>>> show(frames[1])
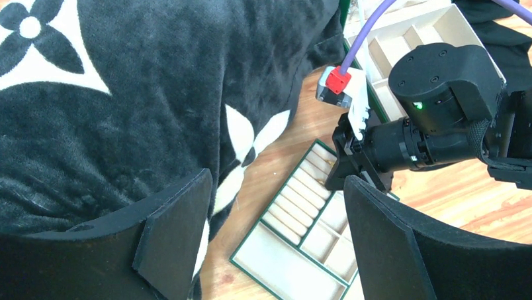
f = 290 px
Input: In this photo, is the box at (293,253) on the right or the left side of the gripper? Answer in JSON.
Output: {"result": "right"}
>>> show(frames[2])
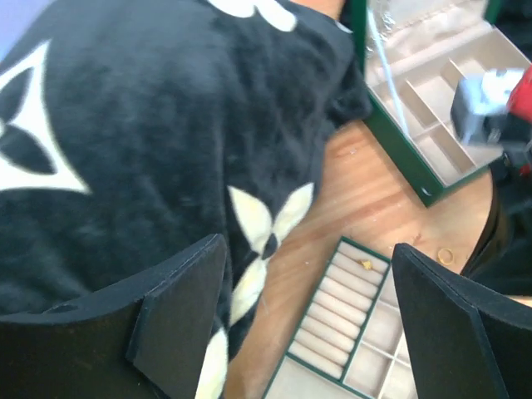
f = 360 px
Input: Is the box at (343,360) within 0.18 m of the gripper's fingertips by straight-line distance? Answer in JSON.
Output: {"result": false}
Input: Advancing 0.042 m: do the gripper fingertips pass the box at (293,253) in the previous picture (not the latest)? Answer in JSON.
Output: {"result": false}
